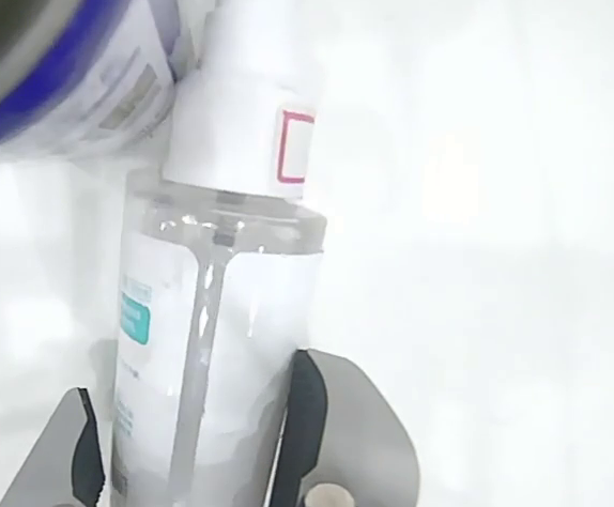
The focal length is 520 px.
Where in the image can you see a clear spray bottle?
(208, 321)

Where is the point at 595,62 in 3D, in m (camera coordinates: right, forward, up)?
(0.067, 0.144, 0.044)

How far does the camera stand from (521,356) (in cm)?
15.9

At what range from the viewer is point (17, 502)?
0.080 meters

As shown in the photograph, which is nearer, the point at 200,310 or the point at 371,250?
the point at 200,310

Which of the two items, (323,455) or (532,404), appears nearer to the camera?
(323,455)

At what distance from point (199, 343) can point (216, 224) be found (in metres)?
0.023

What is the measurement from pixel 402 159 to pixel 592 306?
0.071 metres

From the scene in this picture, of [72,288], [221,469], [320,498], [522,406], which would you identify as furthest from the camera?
[522,406]

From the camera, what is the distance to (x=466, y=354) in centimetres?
15.6

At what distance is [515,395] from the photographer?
6.36 inches

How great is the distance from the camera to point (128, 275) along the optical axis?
100mm

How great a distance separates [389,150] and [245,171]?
0.167ft

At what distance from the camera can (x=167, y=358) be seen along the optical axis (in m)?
0.097

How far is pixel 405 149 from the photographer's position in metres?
0.139

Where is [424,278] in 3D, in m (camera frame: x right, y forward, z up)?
(0.031, 0.148, -0.008)

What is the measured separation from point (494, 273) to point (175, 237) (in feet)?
0.307

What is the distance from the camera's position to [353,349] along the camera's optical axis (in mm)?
149
